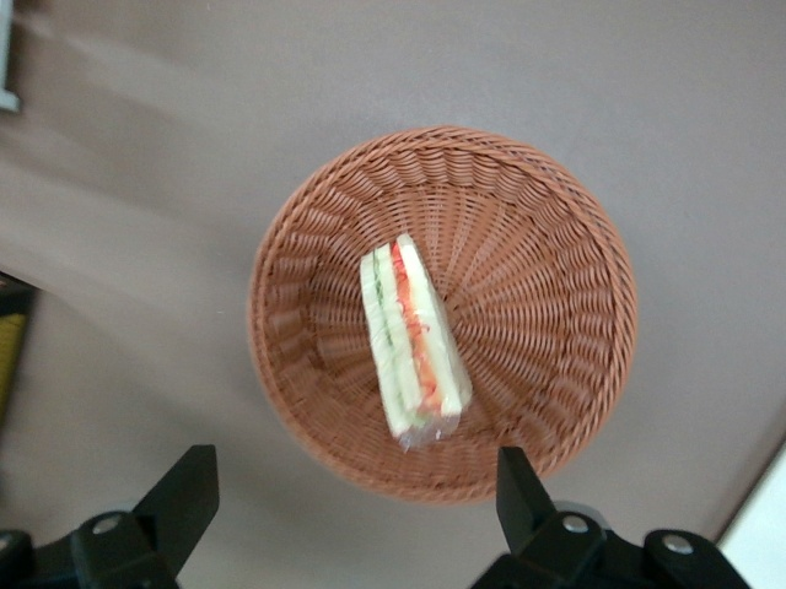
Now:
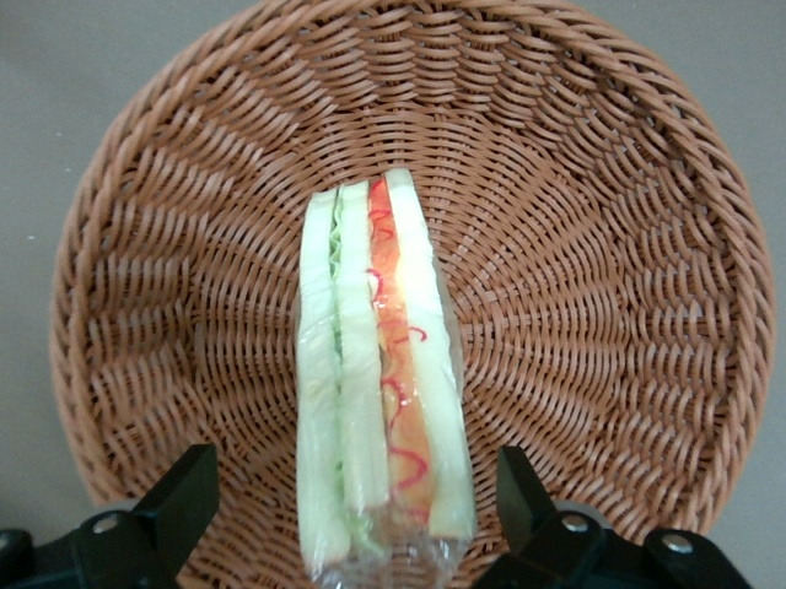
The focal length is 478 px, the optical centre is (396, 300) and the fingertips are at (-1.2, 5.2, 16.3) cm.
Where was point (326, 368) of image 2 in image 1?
[386, 354]
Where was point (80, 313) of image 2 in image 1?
[264, 286]
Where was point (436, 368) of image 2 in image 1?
[435, 344]
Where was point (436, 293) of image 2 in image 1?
[431, 306]
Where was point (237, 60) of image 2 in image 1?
[331, 184]
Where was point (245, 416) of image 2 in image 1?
[337, 352]
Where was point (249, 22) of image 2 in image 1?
[335, 165]
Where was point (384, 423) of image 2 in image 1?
[416, 373]
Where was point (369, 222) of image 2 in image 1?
[393, 270]
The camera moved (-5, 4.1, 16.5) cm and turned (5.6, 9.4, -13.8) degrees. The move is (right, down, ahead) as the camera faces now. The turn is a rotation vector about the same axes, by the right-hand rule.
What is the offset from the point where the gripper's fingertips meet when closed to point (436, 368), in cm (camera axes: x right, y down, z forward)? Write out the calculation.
Match in image 1: (435, 344)
Lens distortion: small
Corrected for the turn = (435, 344) rotated by (-5.6, -9.4, 13.8) degrees = (340, 390)
Disparity in x = 340 - 436 = -96 px
Pixels from centre = 340 - 396 = -56 px
Depth = (focal length * move right - pixels from centre * move ahead) / disparity = (478 * (-5) - (-56) * 16.5) / (-96) = (-2390 - (-924)) / (-96) = -1466 / (-96) = 15.3 cm
Right of the camera = (x - centre x) * depth / focal length = (436 - 396) * 15.3 / 478 = 1.3 cm
Down from the camera = (y - centre y) * depth / focal length = (368 - 300) * 15.3 / 478 = 2.2 cm
Offset = (right, down, depth) - fingertips = (1.3, 2.2, 15.3) - (-1.2, 5.2, 16.3) = (2.5, -3.0, -1.0) cm
Between the fingers? no
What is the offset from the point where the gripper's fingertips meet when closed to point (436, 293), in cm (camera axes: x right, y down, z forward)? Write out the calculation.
Match in image 1: (431, 306)
Lens distortion: small
Corrected for the turn = (431, 306) rotated by (-5.6, -9.4, 13.8) degrees = (345, 351)
Disparity in x = 345 - 436 = -91 px
Pixels from centre = 345 - 396 = -51 px
Depth = (focal length * move right - pixels from centre * move ahead) / disparity = (478 * (-5) - (-51) * 16.5) / (-91) = (-2390 - (-841.5)) / (-91) = -1548.5 / (-91) = 17.0 cm
Right of the camera = (x - centre x) * depth / focal length = (436 - 396) * 17.0 / 478 = 1.4 cm
Down from the camera = (y - centre y) * depth / focal length = (293 - 300) * 17.0 / 478 = -0.2 cm
Offset = (right, down, depth) - fingertips = (1.4, -0.2, 17.0) - (-1.2, 5.2, 16.3) = (2.6, -5.4, 0.7) cm
Between the fingers? no
